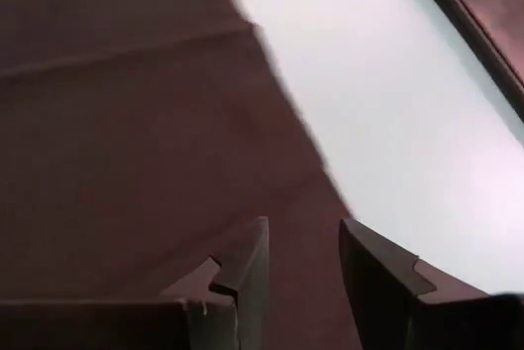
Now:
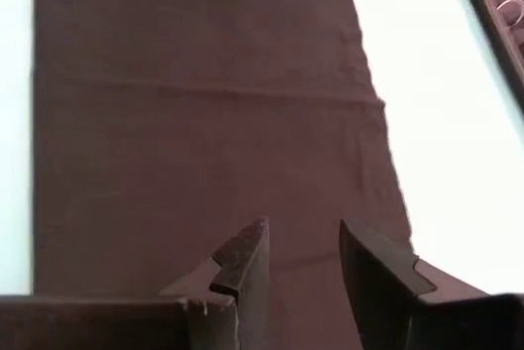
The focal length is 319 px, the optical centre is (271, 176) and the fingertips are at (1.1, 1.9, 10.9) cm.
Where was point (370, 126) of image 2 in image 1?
[253, 55]
